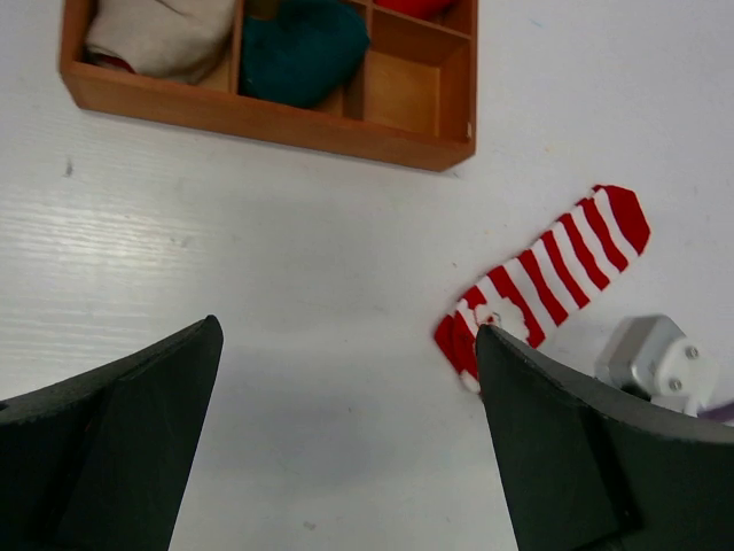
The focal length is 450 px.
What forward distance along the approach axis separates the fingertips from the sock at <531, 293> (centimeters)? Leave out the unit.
16.3
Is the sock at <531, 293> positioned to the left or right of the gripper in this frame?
right
